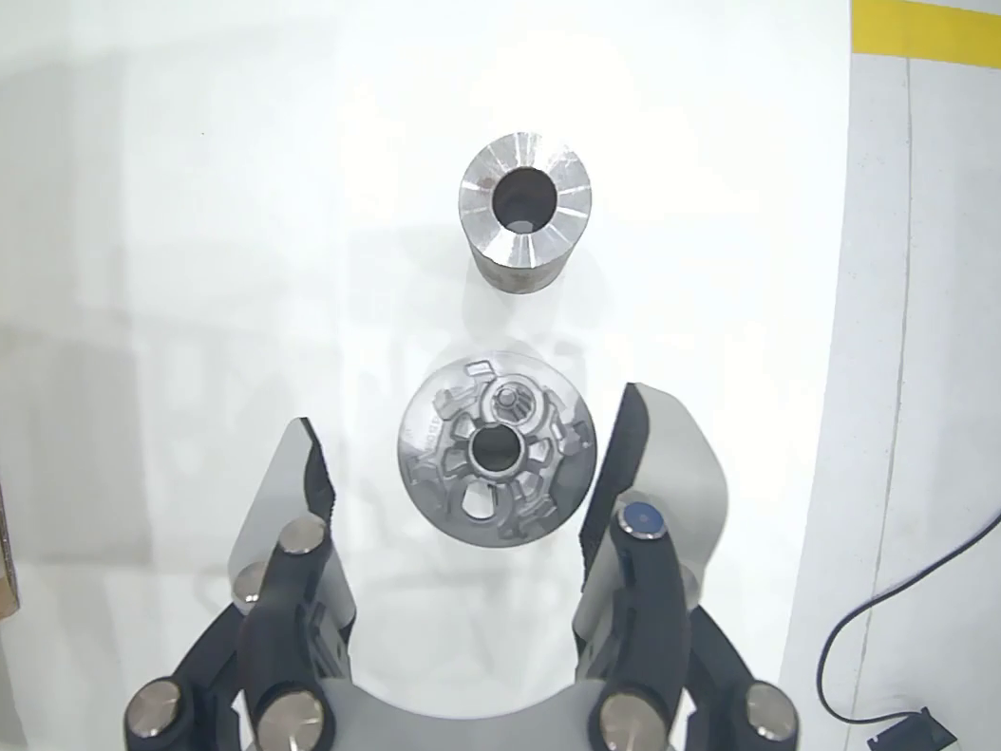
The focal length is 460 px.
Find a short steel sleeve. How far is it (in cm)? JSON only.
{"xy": [527, 211], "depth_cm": 13.1}
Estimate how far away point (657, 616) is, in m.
0.07
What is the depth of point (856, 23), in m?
0.64
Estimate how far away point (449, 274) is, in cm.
18.2
